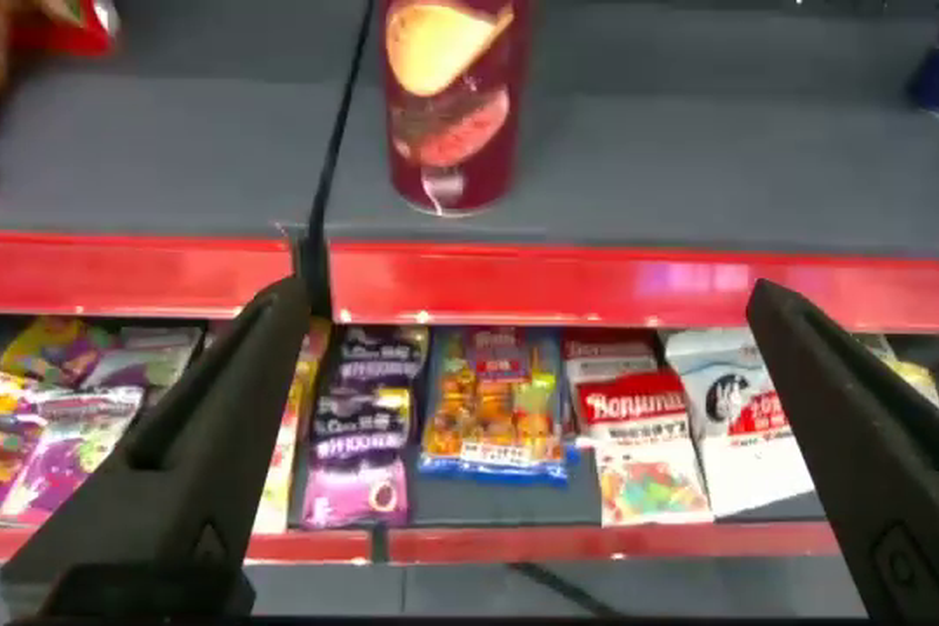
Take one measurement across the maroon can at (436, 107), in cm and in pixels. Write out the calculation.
True span: about 5.8 cm
Edges: (386, 107), (519, 107)
Apparent span = 519 - 386 = 133 px
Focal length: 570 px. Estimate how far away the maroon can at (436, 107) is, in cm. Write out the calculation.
Depth = focal length * true span / apparent span = 570 * 5.8 / 133 = 24.9 cm
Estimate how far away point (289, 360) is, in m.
0.117
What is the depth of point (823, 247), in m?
0.286
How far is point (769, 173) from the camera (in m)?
0.324
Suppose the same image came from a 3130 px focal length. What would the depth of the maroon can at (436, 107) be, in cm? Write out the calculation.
Depth = focal length * true span / apparent span = 3130 * 5.8 / 133 = 136.5 cm
